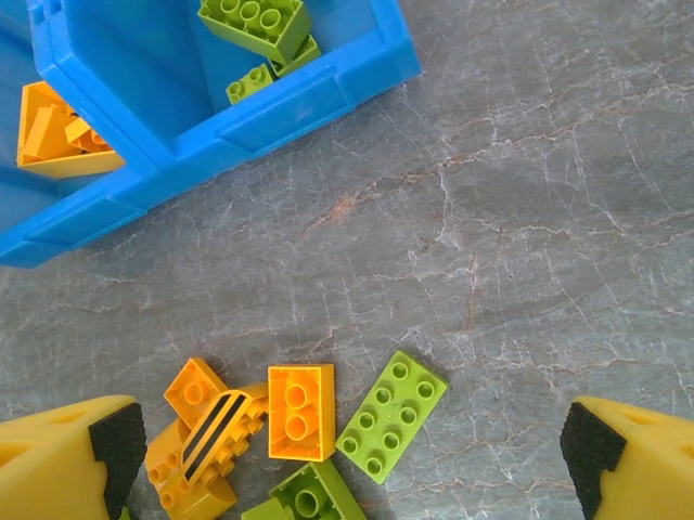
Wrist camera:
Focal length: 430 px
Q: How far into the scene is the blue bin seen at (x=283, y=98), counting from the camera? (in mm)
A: 218 mm
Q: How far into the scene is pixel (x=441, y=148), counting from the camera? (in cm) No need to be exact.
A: 24 cm
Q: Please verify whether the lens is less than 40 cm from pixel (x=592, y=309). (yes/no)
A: yes
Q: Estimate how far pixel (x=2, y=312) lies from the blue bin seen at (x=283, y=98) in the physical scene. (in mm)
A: 311 mm
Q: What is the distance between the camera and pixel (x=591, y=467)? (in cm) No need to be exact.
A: 8 cm
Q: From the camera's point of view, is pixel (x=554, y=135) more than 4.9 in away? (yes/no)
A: yes
